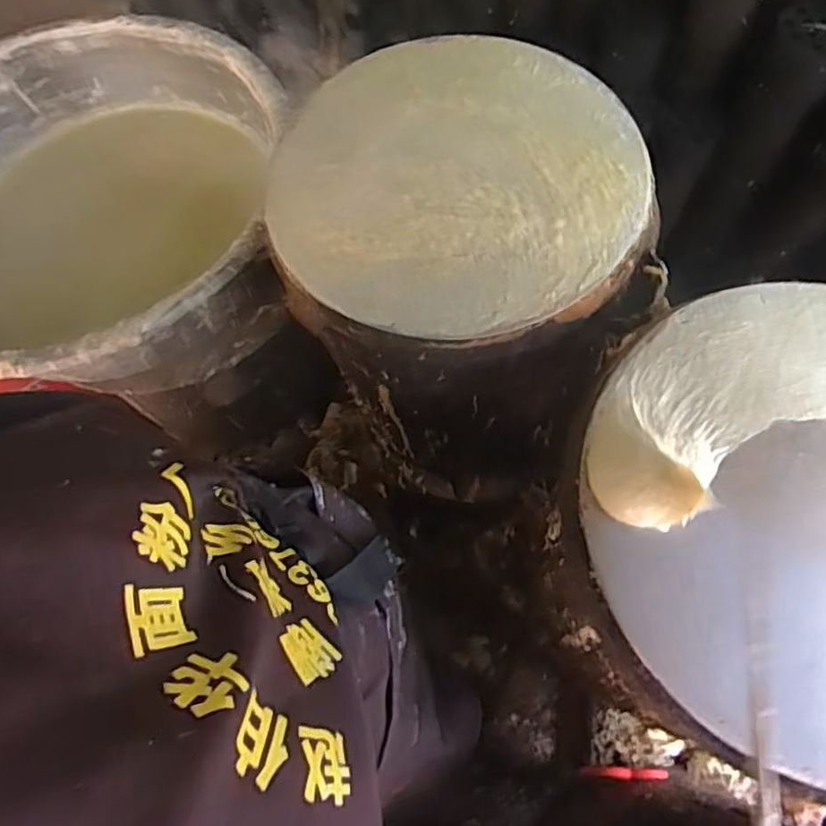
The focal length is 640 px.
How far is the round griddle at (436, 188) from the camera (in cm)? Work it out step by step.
Edge pixels: (266, 193), (656, 195)
Real size ≈ 38.9 cm
Size in pixels = √((656 − 266)² + (195 − 193)²) = 390 px
Depth = focal length × real size ÷ size in pixels = 640 × 38.9 ÷ 390 = 63.8 cm
